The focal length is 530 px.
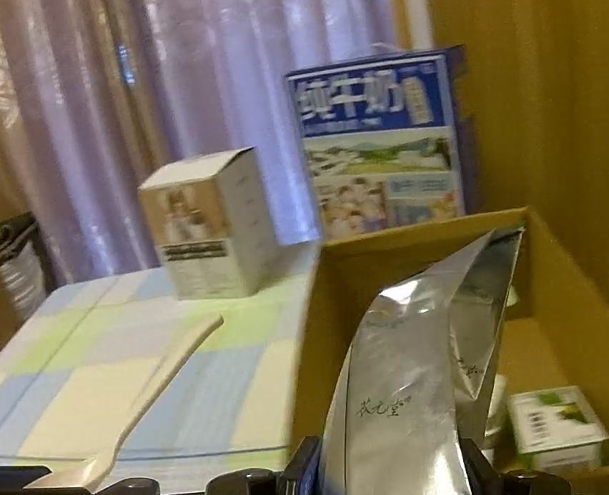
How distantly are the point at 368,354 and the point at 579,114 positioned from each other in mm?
770

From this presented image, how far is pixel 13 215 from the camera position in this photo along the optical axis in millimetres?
1839

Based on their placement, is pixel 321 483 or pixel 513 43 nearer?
pixel 321 483

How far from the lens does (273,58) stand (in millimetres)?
1534

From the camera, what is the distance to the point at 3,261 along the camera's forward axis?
5.045ft

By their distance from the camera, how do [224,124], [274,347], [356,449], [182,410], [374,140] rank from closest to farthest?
1. [356,449]
2. [182,410]
3. [274,347]
4. [374,140]
5. [224,124]

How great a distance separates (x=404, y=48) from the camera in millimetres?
1107

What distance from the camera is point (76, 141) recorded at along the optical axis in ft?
5.445

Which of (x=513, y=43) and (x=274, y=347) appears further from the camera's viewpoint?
(x=513, y=43)

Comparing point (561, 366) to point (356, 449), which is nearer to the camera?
point (356, 449)

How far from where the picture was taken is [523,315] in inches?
20.96

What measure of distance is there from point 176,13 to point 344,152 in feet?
3.631

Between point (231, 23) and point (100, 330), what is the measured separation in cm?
109.4

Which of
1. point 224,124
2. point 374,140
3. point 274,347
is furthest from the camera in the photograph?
point 224,124

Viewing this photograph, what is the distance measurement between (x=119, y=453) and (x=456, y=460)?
0.499m

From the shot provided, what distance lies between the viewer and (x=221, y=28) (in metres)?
1.534

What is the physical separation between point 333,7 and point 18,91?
1.090 metres

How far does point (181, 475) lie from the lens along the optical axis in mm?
457

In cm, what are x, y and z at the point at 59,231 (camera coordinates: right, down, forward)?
(-88.1, -8.1, 178.8)

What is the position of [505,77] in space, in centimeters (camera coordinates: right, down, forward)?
(28.7, -26.0, 73.0)

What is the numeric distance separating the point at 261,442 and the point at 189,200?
352 millimetres

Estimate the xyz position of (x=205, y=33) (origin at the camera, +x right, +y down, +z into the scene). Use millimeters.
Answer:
(-320, -664, 1555)

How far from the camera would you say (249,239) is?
0.748m
